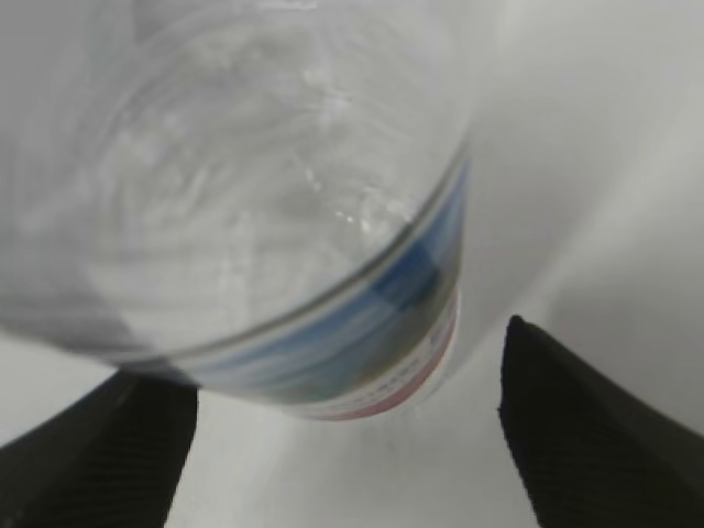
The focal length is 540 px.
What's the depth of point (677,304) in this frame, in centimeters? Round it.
about 16 centimeters
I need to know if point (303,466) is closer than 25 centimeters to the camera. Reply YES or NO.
YES
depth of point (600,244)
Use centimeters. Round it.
about 17 centimeters
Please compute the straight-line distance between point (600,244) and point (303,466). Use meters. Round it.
about 0.11 meters
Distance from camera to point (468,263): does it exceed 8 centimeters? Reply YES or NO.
YES
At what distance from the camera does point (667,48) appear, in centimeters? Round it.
about 20 centimeters
